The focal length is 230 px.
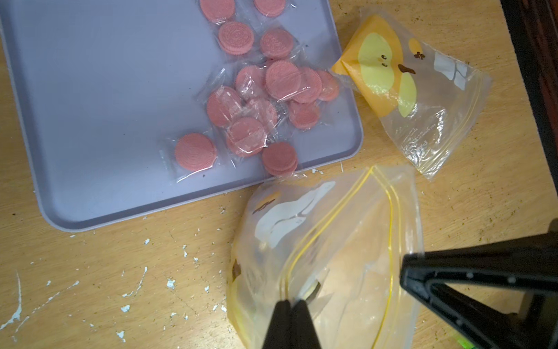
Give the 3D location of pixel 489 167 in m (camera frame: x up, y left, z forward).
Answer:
(0.011, -0.350, 0.372)

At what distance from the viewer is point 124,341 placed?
10.07 inches

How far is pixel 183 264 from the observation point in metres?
0.27

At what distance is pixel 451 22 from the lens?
38.5 cm

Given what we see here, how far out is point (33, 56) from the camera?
0.26 m

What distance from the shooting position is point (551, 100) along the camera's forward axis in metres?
0.41

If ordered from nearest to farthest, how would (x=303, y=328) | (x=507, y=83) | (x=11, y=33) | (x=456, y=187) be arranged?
(x=303, y=328) < (x=11, y=33) < (x=456, y=187) < (x=507, y=83)

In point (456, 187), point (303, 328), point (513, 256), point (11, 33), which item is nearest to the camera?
point (303, 328)

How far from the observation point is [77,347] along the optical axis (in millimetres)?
248

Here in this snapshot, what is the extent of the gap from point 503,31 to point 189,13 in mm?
526

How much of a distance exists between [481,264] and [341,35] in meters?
0.33

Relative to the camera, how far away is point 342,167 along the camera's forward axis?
322 millimetres

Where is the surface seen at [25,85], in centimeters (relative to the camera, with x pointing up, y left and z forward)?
(8.8, 26.9, 25.8)

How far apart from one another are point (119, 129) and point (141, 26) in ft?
0.39

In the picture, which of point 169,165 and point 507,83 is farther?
point 507,83

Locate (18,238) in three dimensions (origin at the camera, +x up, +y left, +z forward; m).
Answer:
(-0.062, 0.270, 0.247)

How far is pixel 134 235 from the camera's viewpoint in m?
0.27

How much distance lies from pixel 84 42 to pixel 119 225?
19.8 cm

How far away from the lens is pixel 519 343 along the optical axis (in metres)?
0.10

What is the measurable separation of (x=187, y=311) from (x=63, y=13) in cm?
34.6

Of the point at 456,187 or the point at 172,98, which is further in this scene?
the point at 456,187

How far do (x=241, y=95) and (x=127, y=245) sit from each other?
0.21m

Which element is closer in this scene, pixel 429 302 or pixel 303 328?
pixel 303 328
